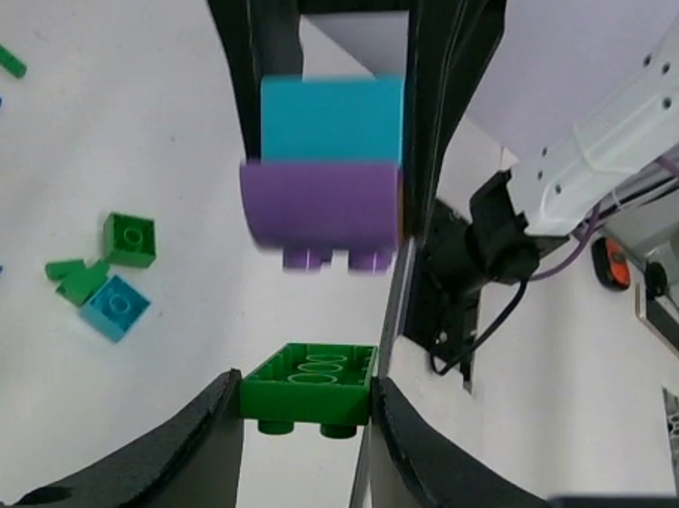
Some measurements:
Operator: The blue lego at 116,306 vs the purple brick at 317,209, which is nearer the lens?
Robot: The purple brick
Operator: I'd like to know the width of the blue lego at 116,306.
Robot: About 3.2 centimeters
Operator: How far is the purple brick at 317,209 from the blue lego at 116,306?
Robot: About 31.2 centimeters
